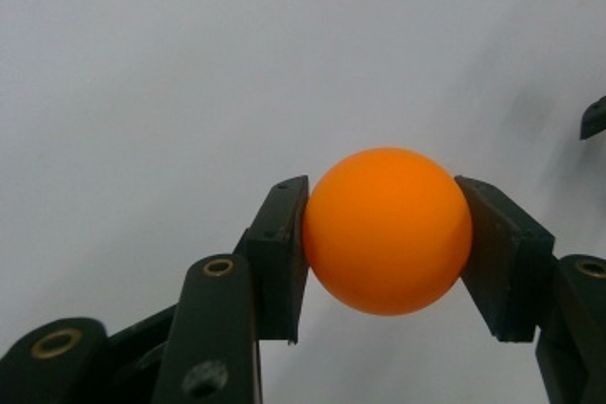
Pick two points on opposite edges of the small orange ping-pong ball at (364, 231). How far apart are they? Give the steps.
True size ~ 4.1 cm
Edges: (303, 231), (472, 231)
Size in pixels = 472 - 303 = 169 px
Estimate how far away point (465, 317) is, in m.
0.201
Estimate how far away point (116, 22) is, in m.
0.224
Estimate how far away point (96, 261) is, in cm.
17.4
